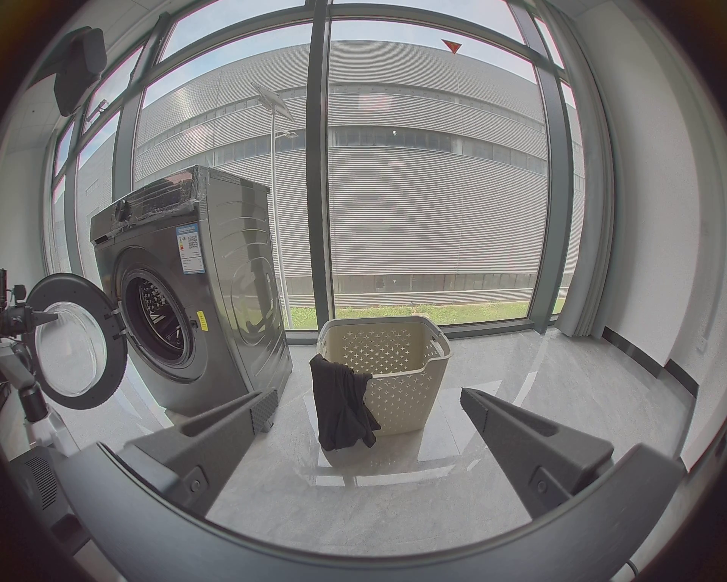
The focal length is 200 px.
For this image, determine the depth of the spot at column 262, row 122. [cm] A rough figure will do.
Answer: 75 cm
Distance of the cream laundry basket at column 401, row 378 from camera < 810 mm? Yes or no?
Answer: yes
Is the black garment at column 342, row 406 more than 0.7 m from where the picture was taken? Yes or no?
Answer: no
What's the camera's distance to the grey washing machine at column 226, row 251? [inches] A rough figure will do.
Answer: 17 in
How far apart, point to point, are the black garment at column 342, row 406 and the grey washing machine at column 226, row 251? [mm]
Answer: 498 mm
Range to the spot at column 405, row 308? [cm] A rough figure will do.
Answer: 113 cm
